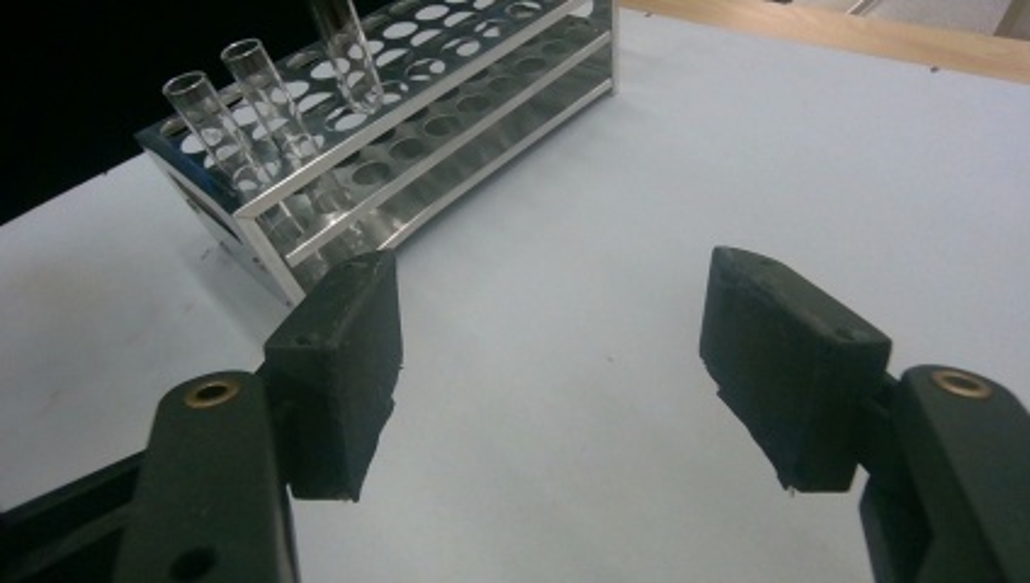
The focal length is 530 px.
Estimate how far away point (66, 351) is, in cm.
26.1
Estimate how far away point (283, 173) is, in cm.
20.7
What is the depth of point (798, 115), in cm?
30.5
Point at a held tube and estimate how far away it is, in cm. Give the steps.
Pixel: (338, 47)
Opposite edges: (330, 59), (367, 47)
Size in pixels = √((367 - 330)² + (59 - 47)²) = 39 px
Real size ≈ 1.6 cm
Distance = focal length × real size / size in pixels = 530 × 1.6 / 39 = 21.7 cm
